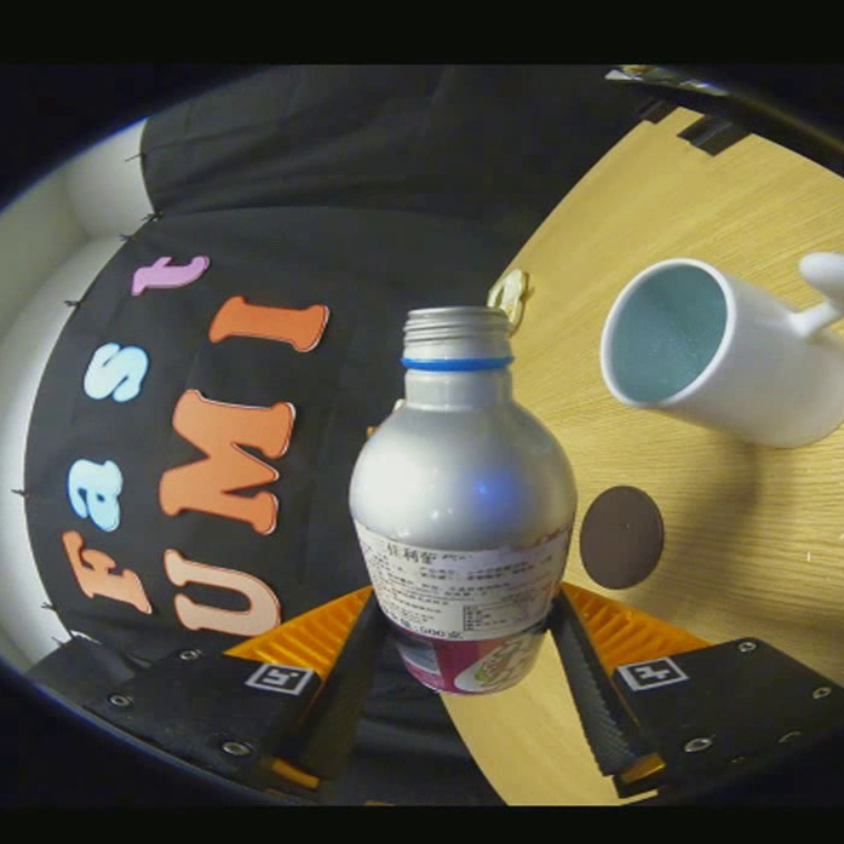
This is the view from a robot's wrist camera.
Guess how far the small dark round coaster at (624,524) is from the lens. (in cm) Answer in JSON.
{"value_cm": 22.3}
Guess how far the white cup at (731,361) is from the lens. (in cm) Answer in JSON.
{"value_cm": 8.1}
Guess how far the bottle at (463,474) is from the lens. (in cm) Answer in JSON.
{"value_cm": 8.9}
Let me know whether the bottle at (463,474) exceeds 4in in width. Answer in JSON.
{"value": false}
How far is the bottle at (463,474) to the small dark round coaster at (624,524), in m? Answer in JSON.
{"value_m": 0.174}
